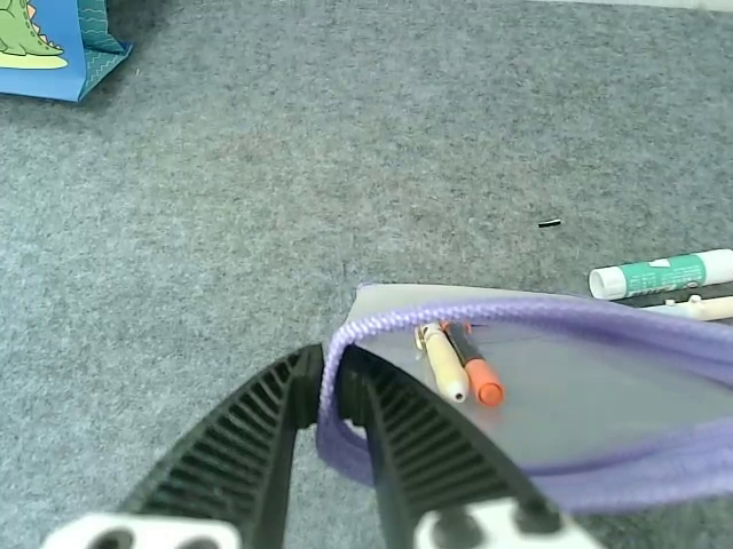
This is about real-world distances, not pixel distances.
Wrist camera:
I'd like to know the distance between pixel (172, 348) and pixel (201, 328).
0.017 m.
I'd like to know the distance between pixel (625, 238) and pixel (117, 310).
0.275 m.
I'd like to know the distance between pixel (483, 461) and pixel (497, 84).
0.266 m.
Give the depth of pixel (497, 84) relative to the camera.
0.306 m.
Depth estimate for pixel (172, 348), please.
0.265 m.
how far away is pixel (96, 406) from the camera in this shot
0.256 m.
